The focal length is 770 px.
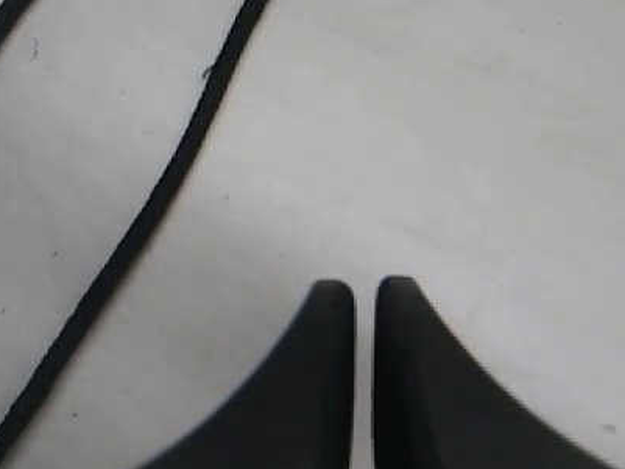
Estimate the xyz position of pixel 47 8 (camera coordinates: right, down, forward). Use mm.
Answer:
(-84, -71, 241)

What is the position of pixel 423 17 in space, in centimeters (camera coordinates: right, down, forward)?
(3.6, -7.0, 24.2)

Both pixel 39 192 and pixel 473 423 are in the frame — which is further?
pixel 39 192

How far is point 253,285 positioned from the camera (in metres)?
0.236

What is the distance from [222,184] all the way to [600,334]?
124 millimetres

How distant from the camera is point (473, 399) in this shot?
0.082 m

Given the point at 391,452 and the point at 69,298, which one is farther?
the point at 69,298

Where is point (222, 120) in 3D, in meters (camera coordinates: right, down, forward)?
(-0.028, -0.036, 0.239)

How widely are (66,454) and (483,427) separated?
18.3cm

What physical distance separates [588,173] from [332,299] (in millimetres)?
158

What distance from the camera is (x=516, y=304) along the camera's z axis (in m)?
0.236

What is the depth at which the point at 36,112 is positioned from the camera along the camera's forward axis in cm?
23.9

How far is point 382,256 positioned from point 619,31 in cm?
10.7

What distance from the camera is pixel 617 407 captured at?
0.770 feet

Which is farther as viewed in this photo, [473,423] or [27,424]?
[27,424]

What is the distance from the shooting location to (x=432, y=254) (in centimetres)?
23.7

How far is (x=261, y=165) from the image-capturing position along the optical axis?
0.782 ft

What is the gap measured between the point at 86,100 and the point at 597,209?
163 mm

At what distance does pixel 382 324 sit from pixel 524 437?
31 millimetres

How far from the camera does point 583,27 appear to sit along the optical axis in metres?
0.243

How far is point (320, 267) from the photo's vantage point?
0.775 ft
